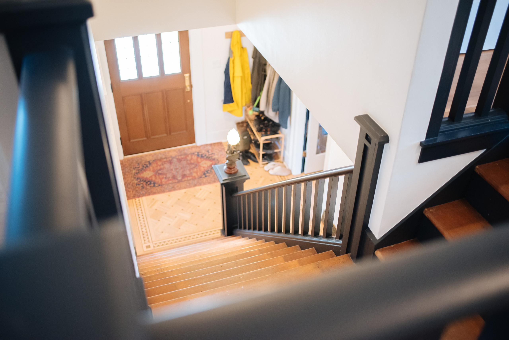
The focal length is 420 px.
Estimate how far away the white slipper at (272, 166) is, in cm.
598.0
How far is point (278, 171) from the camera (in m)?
5.891
